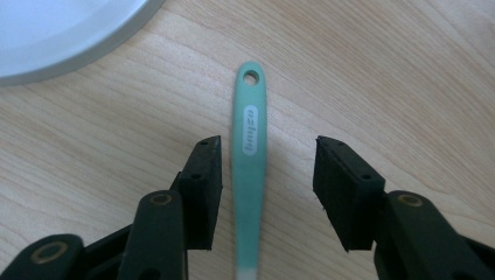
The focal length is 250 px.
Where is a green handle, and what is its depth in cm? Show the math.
Position in the image: (249, 169)
Edge pixels: (231, 170), (265, 170)
Apparent size = 265 − 231 = 34 px
Actual size ≈ 1.7 cm
Distance = focal length × actual size ÷ apparent size = 250 × 1.7 ÷ 34 = 12.5 cm
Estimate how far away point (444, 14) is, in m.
0.14
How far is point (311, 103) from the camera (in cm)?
13.5
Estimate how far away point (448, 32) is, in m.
0.14
